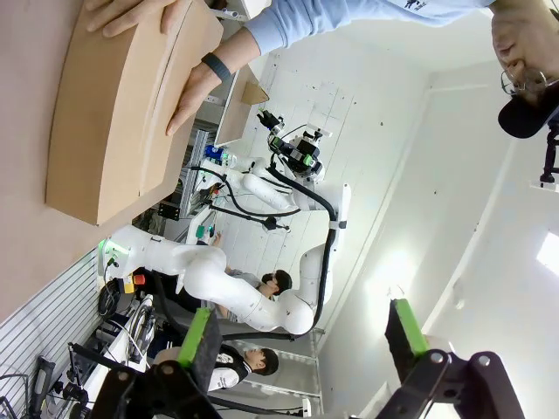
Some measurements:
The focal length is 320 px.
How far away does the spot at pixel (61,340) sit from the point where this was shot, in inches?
Depth: 27.7 inches.
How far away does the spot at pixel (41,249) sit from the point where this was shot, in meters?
Roughly 0.390 meters from the viewpoint.
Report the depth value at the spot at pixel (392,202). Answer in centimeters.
The camera is 317.6 centimeters from the spot at pixel (392,202).
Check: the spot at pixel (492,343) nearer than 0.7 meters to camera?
no
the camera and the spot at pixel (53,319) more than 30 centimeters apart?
yes
